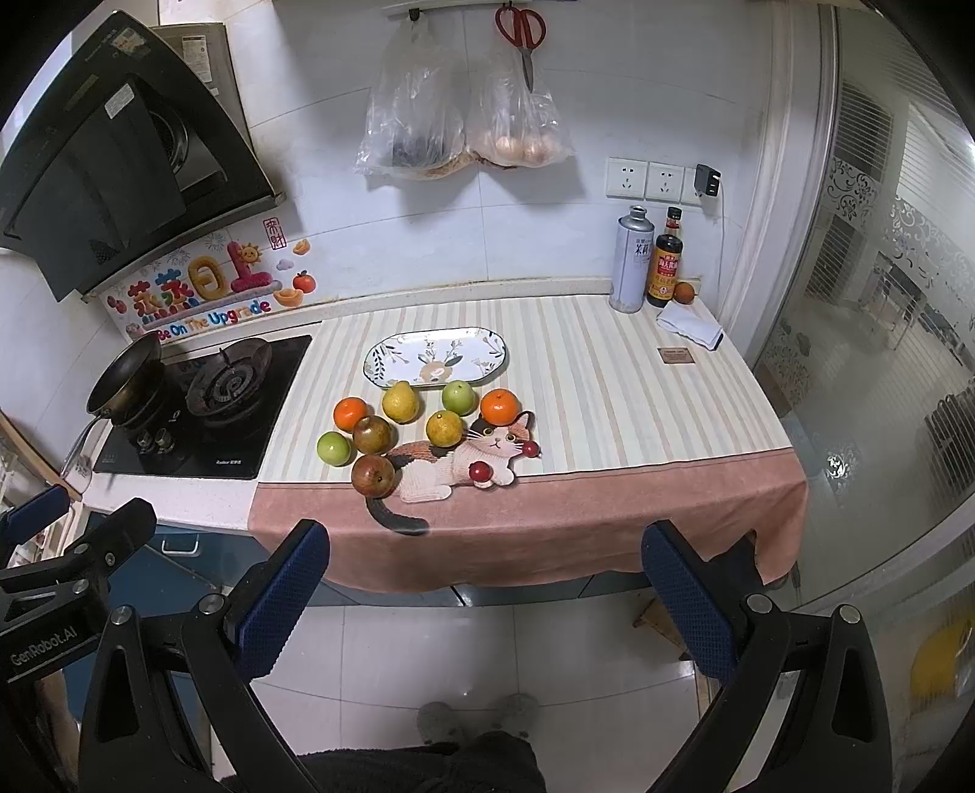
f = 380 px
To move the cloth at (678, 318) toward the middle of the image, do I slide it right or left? Left
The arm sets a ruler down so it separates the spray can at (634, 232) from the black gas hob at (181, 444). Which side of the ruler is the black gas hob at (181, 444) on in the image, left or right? Left
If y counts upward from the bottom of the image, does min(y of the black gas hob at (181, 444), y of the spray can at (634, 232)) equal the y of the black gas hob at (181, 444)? Yes
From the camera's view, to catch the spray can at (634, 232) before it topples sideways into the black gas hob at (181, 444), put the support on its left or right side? Left
